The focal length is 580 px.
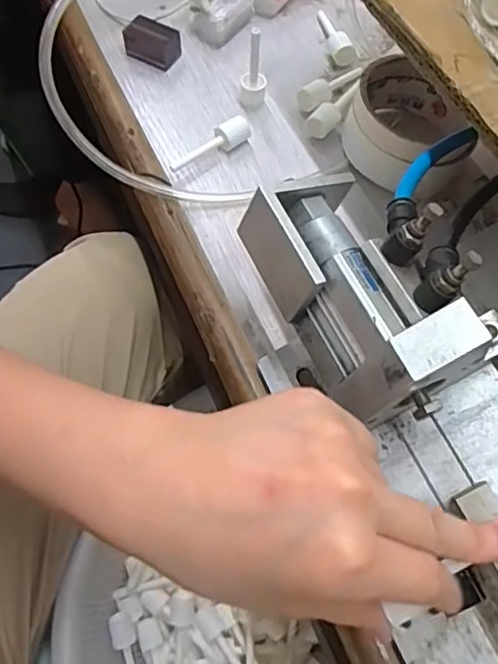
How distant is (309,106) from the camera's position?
0.405m

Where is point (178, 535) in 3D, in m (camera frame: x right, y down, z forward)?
(-0.023, 0.065, 0.205)

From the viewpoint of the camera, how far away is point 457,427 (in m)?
0.291

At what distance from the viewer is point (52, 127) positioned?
144.7cm

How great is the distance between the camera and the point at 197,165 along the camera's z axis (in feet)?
1.323

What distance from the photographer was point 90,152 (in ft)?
1.200

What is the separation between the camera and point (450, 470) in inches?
11.34

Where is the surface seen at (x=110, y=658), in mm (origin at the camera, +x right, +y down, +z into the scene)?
(-106, 246, 492)

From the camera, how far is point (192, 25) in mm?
453

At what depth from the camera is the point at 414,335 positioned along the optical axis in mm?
239

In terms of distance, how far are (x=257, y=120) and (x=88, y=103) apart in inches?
5.41

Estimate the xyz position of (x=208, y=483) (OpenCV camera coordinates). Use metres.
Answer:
(-0.013, 0.049, 0.205)

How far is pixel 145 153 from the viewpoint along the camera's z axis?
0.397 metres
